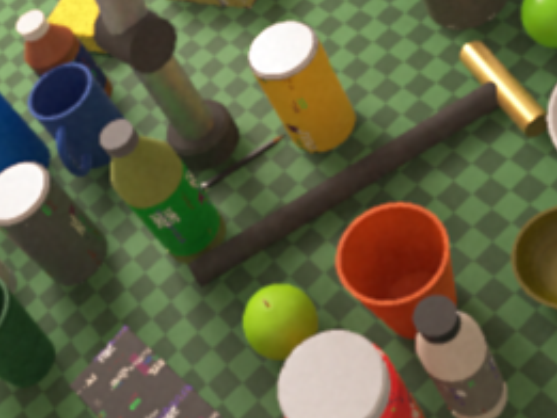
**Question:** What is the depth value of the cup located at x=395, y=263? Measure in millimetres.
**Answer:** 871

**Question:** Under 900 mm from the camera, the jar located at x=353, y=412? (yes/no)
**Answer:** yes

**Question:** Compare the depth of the surface at x=444, y=361 and the can located at x=301, y=86; which is closer to the camera?
**Answer:** surface at x=444, y=361

**Question:** depth of the surface at x=336, y=30
Measure in millimetres.
**Answer:** 1068

**Question:** How much distance separates the camera from the surface at x=442, y=291? Measure in millimetres.
**Answer:** 799

**Question:** Let me know the depth of the surface at x=314, y=329. Measure in millimetres.
**Answer:** 861

